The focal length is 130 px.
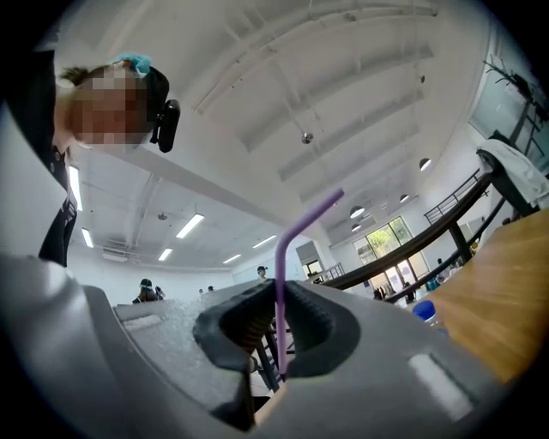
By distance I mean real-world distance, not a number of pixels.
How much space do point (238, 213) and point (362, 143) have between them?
4.474m

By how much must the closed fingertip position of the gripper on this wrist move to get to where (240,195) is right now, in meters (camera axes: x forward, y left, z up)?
(1.497, 0.469, 0.338)

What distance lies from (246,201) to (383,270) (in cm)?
158.0

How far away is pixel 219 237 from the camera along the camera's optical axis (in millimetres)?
4949

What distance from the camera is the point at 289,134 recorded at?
2651 mm

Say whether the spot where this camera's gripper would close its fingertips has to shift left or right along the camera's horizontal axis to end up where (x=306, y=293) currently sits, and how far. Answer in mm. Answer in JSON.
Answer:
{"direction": "right", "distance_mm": 27}

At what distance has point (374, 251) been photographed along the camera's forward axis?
5.630 meters

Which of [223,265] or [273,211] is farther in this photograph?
[223,265]

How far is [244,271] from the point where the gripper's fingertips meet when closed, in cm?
670.0

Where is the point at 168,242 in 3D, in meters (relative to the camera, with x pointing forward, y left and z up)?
(4.112, 4.230, -0.959)

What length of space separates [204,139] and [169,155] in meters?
0.730

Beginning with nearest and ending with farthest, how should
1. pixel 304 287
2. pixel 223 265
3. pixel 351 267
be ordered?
pixel 304 287 < pixel 351 267 < pixel 223 265

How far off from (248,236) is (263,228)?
79.7 cm

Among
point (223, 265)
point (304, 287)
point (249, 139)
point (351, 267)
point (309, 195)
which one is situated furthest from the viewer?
point (223, 265)

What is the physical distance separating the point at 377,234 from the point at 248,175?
22.915 feet

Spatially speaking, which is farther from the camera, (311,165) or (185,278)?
(185,278)

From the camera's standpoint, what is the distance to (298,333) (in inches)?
2.97

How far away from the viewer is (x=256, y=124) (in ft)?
7.282

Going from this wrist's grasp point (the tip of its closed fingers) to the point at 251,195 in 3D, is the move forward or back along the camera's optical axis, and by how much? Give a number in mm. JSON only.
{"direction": "forward", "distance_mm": 1735}

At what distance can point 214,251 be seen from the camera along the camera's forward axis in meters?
5.811

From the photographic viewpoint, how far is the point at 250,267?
6014 millimetres

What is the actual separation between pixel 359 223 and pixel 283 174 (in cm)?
500.2

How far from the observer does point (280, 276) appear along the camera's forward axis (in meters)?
0.103

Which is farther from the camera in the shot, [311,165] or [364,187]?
[364,187]

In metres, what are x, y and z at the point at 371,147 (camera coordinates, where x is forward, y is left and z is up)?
(3.341, -2.969, 2.255)

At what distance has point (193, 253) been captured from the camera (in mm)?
5278

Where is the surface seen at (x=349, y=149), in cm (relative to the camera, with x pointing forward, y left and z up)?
(331.2, -211.1, 200.8)
